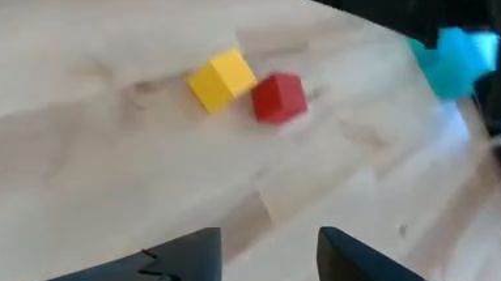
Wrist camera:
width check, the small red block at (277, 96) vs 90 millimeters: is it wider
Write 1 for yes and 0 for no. 0
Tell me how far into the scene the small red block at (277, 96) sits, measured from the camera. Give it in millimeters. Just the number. 321
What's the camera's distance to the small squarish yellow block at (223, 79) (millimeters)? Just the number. 295
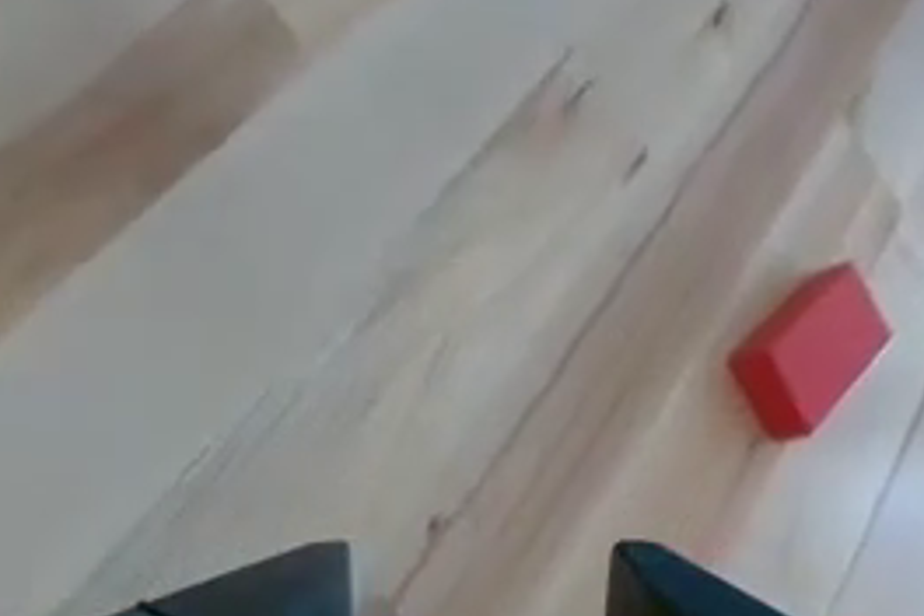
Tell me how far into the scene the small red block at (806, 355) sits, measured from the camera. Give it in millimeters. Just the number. 338
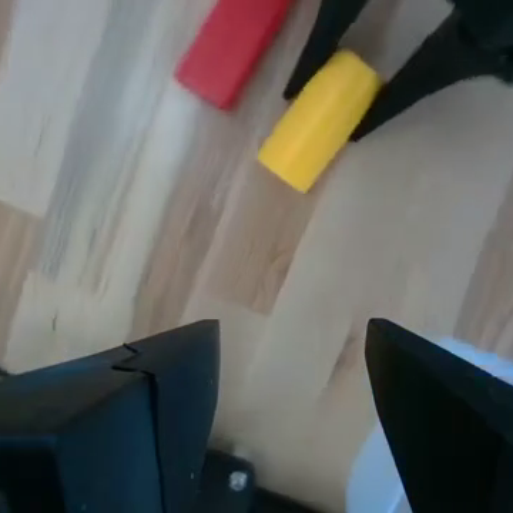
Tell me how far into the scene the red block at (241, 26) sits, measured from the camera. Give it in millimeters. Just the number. 215
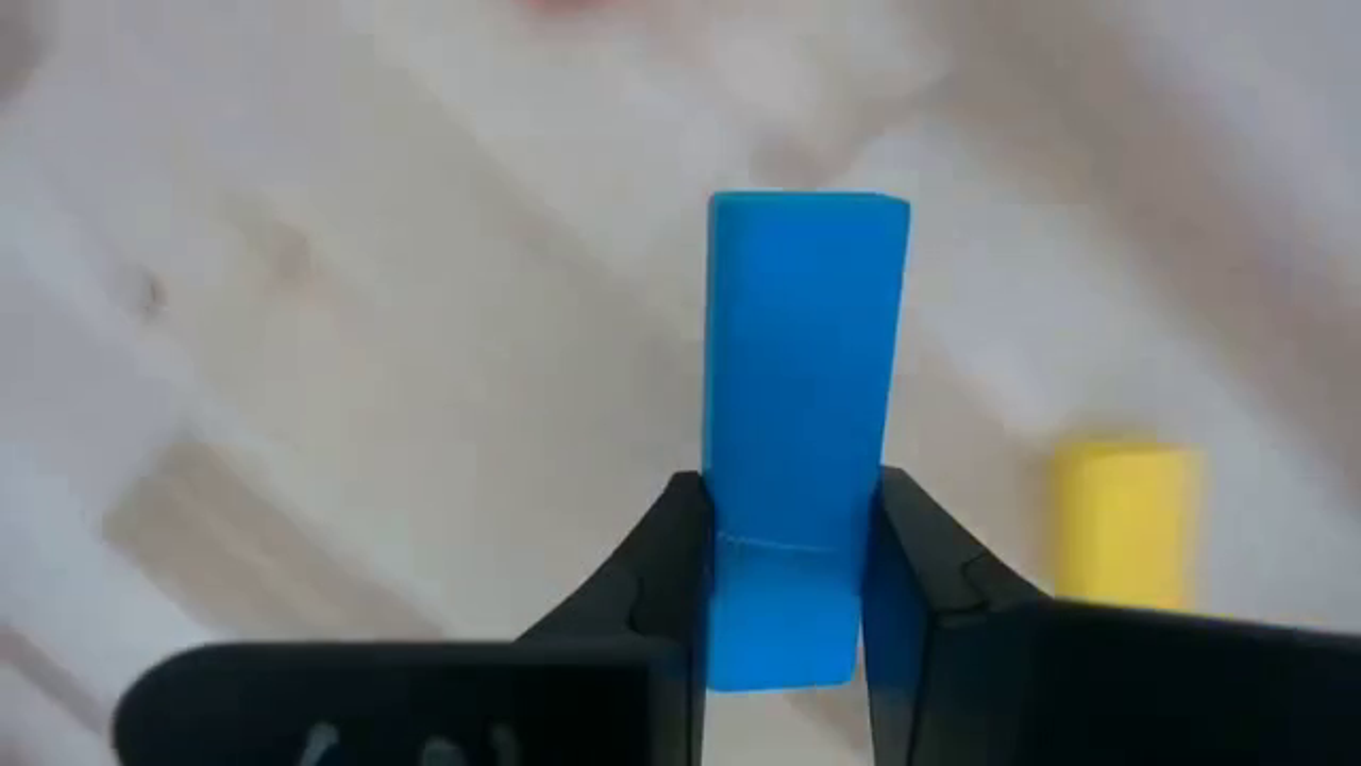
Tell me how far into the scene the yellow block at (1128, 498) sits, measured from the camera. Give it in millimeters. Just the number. 175
